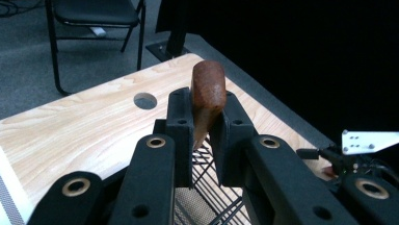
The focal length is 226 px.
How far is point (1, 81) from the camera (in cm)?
113.6
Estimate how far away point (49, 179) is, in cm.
32.0
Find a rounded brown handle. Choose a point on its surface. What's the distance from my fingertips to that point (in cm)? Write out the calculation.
Where the fingertips would meet: pixel (197, 115), depth ≈ 11.4 cm
Rounded brown handle: pixel (208, 92), depth ≈ 8.3 cm
Ahead = object depth - fingertip depth = 8.3 - 11.4 = -3.1 cm
Right of the fingertips ≈ 0.1 cm
Down from the fingertips ≈ -1.0 cm
Total distance = √(ahead² + right² + down²) = √((-3.1)² + 0.1² + (-1.0)²) = 3.3 cm
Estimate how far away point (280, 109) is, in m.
1.483
